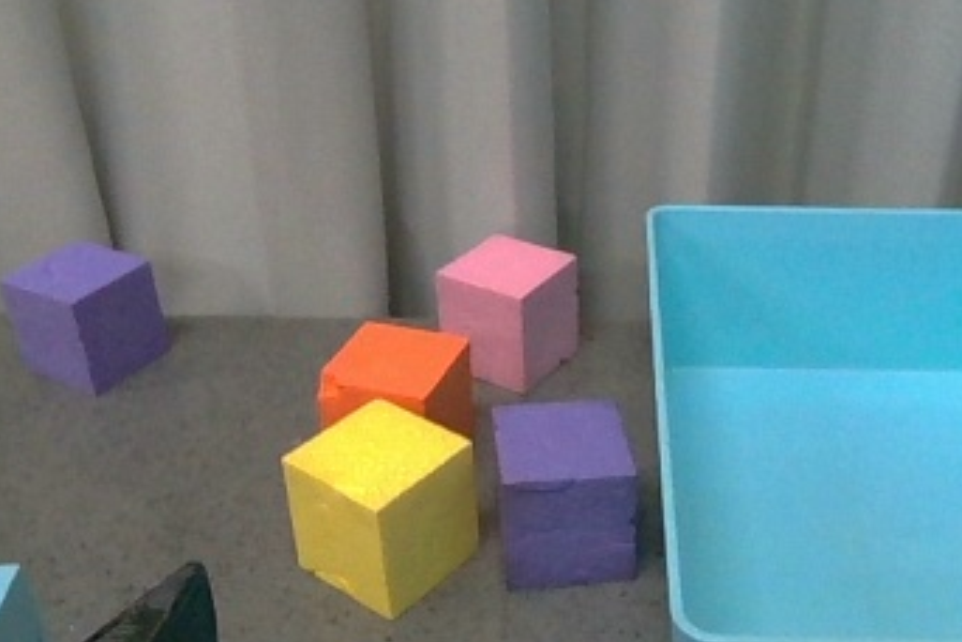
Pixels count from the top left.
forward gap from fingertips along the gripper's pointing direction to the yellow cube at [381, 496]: 292 millimetres
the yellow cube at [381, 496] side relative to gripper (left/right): left
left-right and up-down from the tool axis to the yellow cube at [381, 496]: 83 millimetres to the left, 216 millimetres down
